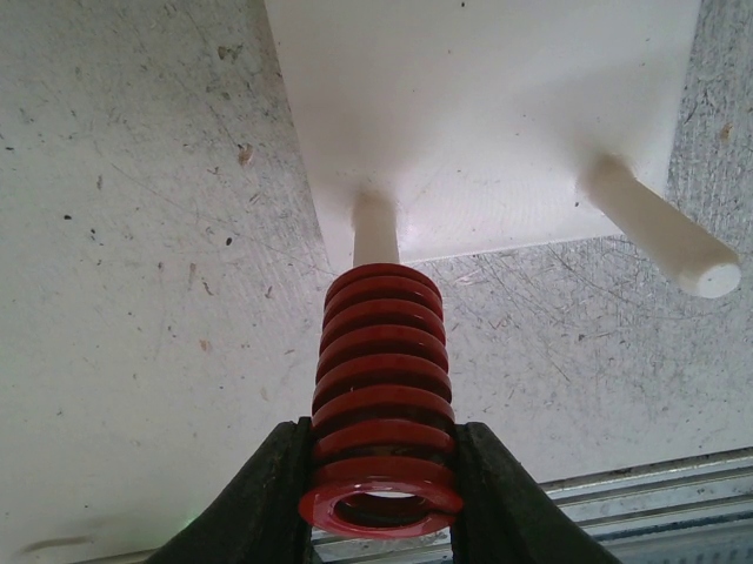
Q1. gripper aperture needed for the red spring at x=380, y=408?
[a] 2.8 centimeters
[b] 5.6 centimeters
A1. a

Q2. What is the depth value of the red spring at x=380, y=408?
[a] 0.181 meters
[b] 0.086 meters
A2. b

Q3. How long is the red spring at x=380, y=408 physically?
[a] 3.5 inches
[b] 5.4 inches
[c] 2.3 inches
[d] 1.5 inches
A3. c

